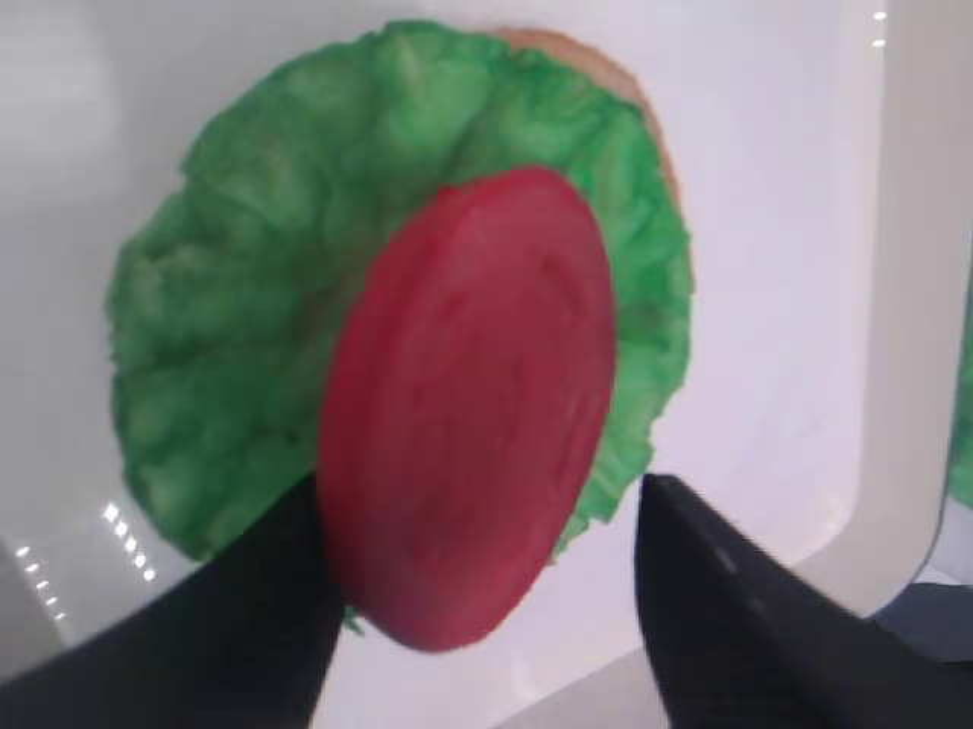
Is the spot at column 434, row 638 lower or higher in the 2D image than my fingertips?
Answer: lower
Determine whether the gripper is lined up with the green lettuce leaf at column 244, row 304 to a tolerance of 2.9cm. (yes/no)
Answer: no
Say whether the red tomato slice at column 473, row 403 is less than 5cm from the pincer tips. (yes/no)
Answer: yes
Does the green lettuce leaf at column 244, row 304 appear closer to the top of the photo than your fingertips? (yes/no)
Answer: yes
